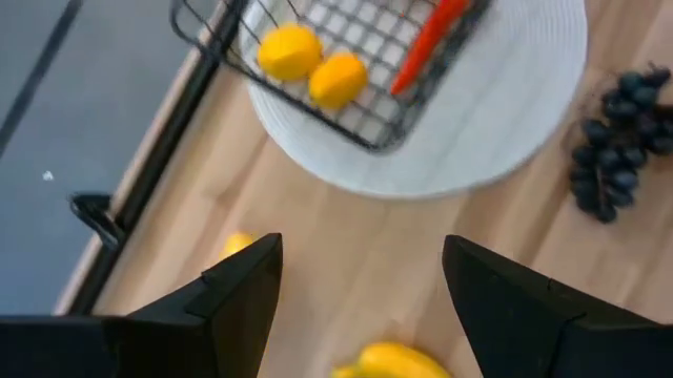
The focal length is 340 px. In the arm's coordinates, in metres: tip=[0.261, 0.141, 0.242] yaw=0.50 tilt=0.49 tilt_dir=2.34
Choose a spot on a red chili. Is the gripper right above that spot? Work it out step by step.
Red chili: at (424, 43)
Where the gripper would land: (383, 239)
Gap right in the picture ~ 0.047 m
Gap up in the picture ~ 0.205 m
Picture right, in the arm's axes = (cos(yaw), sin(yaw)) = (cos(0.50), sin(0.50)) = (0.878, 0.479)
Picture up, in the arm's axes = (-sin(yaw), cos(yaw)) = (-0.479, 0.878)
Move = gap right * picture right + gap up * picture up = 0.047 * (0.878, 0.479) + 0.205 * (-0.479, 0.878) = (-0.057, 0.203) m
Target = tip + move = (0.261, 0.141) + (-0.057, 0.203) = (0.204, 0.344) m
Distance to move = sqrt((-0.057)**2 + 0.203**2) = 0.211 m
Lined up (within 0.02 m)? 0.211 >= 0.02, so no
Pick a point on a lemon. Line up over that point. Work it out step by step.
Lemon: at (290, 48)
Where the gripper would land: (383, 239)
Gap right in the picture ~ -0.090 m
Gap up in the picture ~ 0.195 m
Picture right, in the arm's axes = (cos(yaw), sin(yaw)) = (cos(0.50), sin(0.50)) = (0.878, 0.479)
Picture up, in the arm's axes = (-sin(yaw), cos(yaw)) = (-0.479, 0.878)
Move = gap right * picture right + gap up * picture up = -0.090 * (0.878, 0.479) + 0.195 * (-0.479, 0.878) = (-0.172, 0.128) m
Target = tip + move = (0.261, 0.141) + (-0.172, 0.128) = (0.089, 0.269) m
Distance to move = sqrt((-0.172)**2 + 0.128**2) = 0.214 m
Already lined up (within 0.02 m)? 0.214 >= 0.02, so no
